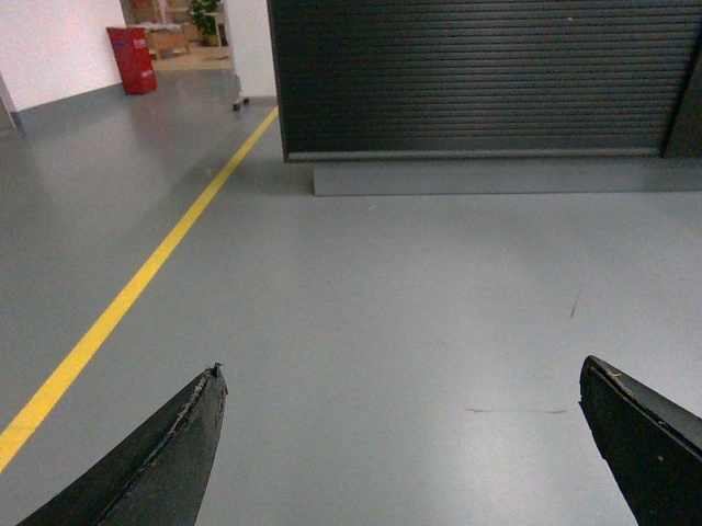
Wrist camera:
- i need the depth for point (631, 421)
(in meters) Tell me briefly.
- 0.08 m, roughly.
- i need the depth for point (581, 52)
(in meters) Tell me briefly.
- 1.36 m, roughly.
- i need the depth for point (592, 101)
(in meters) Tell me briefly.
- 1.43 m, roughly.
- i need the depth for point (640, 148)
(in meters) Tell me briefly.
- 1.51 m, roughly.
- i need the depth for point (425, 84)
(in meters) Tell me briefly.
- 1.41 m, roughly.
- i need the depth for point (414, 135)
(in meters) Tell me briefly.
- 1.49 m, roughly.
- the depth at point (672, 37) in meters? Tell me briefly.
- About 1.35 m.
